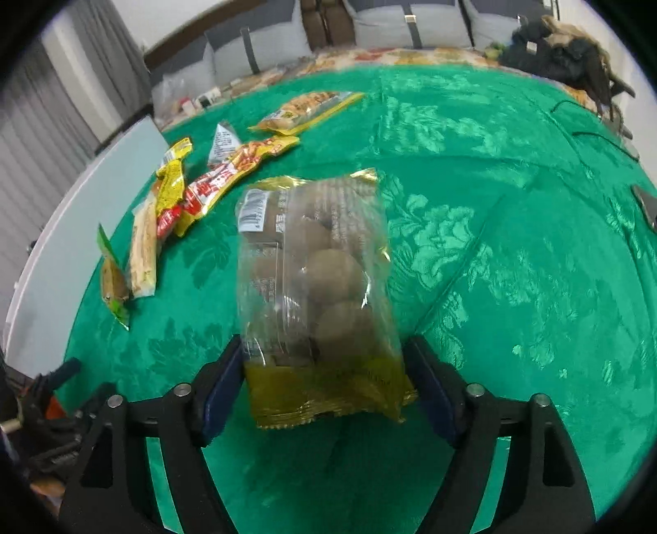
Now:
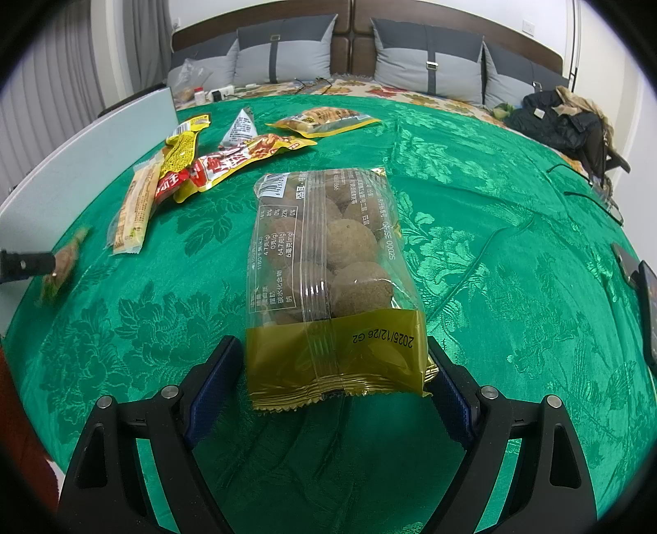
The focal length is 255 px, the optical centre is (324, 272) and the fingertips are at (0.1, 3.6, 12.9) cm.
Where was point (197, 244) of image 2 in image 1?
[203, 276]
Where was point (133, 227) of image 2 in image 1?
[144, 272]
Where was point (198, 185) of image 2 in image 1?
[194, 213]
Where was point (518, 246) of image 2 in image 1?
[524, 212]
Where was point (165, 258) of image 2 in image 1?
[179, 295]
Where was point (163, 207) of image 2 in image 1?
[168, 243]
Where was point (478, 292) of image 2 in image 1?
[479, 277]
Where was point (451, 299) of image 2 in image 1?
[449, 292]
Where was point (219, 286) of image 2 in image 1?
[227, 315]
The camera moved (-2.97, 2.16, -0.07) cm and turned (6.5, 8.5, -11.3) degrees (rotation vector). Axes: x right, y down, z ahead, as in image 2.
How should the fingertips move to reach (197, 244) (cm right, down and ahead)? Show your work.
Match in image 1: (203, 276)
Lens distortion: small
Corrected for the turn = (203, 276) rotated by (-6.5, -8.5, 11.3) degrees = (151, 277)
Shift in x = 151 - 197 = -46 px
Pixels from centre = 151 - 324 = -173 px
Depth = (focal length × move right - pixels from centre × move ahead) / shift = (255 × (-2.97) - (-173) × (-0.07)) / (-46) = (-757.35 - 12.11) / (-46) = -769.46 / (-46) = 16.7 cm
Right of the camera ≈ -9.2 cm
Down from the camera ≈ -2.0 cm
From the fingertips = (right, down, depth) - fingertips = (-9.2, -2.0, 16.7) - (0.1, 3.6, 12.9) = (-9.3, -5.6, 3.8) cm
Would closing now pinch that exact spot? no
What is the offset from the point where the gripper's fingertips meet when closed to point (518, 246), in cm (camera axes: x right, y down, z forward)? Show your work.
Match in image 1: (524, 212)
Lens distortion: significant, but it mostly cancels in the depth
Corrected for the turn = (524, 212) rotated by (-6.5, -8.5, 11.3) degrees = (471, 278)
Shift in x = 471 - 518 = -47 px
Pixels from centre = 471 - 324 = 147 px
Depth = (focal length × move right - pixels from centre × move ahead) / shift = (255 × (-2.97) - 147 × (-0.07)) / (-47) = (-757.35 - (-10.29)) / (-47) = -747.06 / (-47) = 15.9 cm
Right of the camera ≈ 15.4 cm
Down from the camera ≈ -2.1 cm
From the fingertips = (right, down, depth) - fingertips = (15.4, -2.1, 15.9) - (0.1, 3.6, 12.9) = (15.3, -5.7, 3.0) cm
Would closing now pinch that exact spot? no
